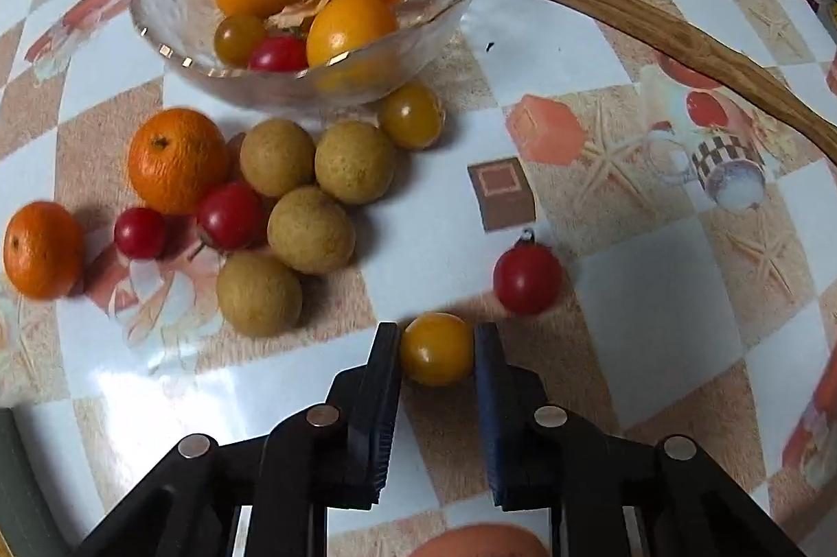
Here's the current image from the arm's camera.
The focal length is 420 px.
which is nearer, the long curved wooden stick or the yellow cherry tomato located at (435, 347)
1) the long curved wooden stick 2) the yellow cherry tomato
2
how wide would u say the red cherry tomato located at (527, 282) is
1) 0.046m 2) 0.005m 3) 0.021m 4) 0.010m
3
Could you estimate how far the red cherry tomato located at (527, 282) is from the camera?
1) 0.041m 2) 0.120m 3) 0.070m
2
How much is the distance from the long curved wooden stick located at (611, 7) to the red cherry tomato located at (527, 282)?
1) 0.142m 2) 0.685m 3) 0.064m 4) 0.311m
1
